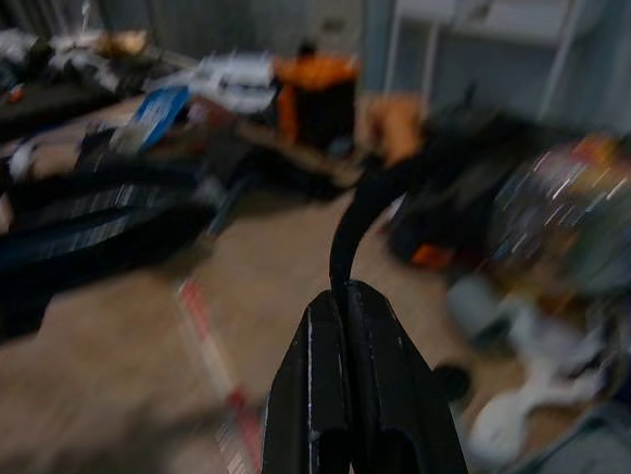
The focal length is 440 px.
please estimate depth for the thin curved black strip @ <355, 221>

11 cm.

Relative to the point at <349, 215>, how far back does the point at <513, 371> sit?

13 cm.

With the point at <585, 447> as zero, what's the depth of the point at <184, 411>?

4 cm.

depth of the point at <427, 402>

7 cm.

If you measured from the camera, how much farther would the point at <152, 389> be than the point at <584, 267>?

3 cm.

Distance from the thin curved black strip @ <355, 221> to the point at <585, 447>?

16 cm.

